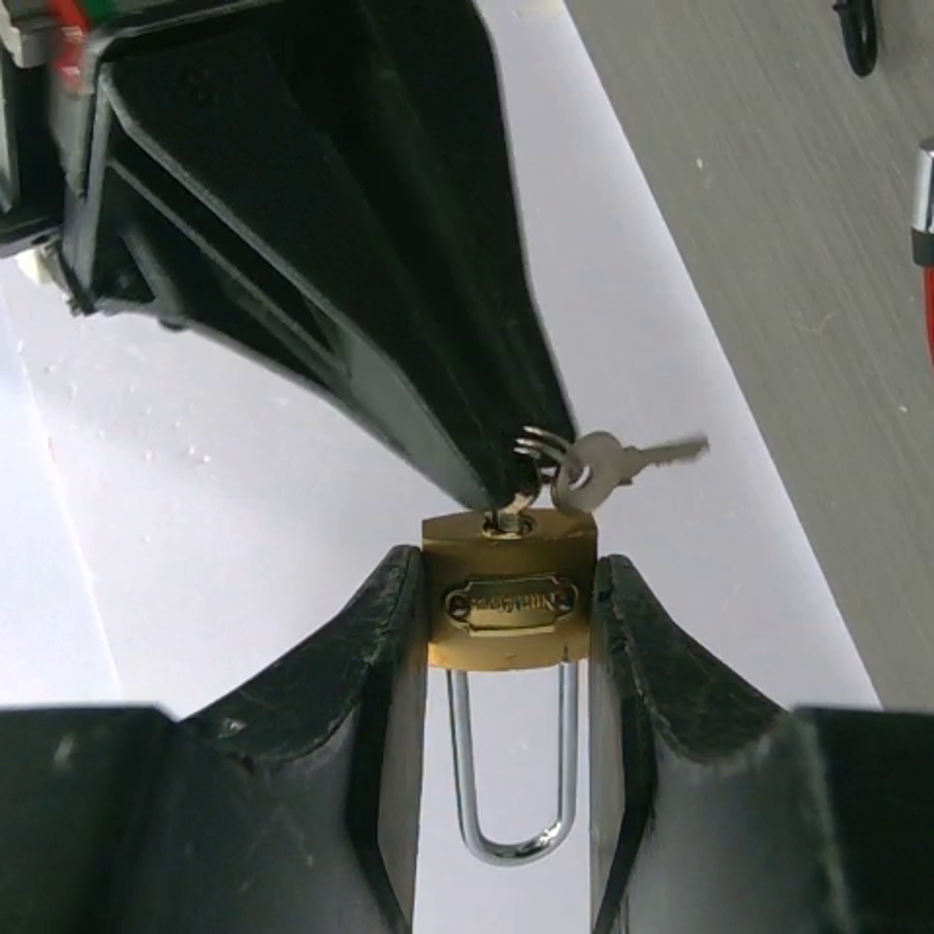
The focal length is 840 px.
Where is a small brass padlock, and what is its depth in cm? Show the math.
Pixel: (504, 559)
Opposite edges: (509, 514), (509, 670)
Apparent span = 670 - 514 = 156 px
True span ≈ 2.5 cm
Distance from the camera = focal length · true span / apparent span = 840 · 2.5 / 156 = 13.5 cm
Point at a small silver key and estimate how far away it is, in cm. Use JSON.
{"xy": [602, 466], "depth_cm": 14.4}
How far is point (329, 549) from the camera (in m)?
0.72
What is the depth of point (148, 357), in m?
0.74
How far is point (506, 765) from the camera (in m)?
0.69
